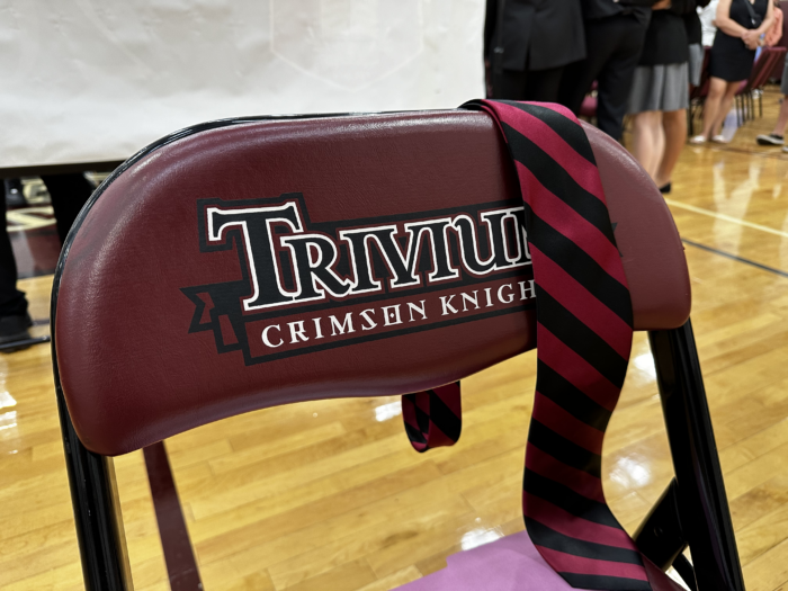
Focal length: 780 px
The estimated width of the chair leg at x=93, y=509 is 30 mm.
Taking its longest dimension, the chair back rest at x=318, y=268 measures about 440 mm.
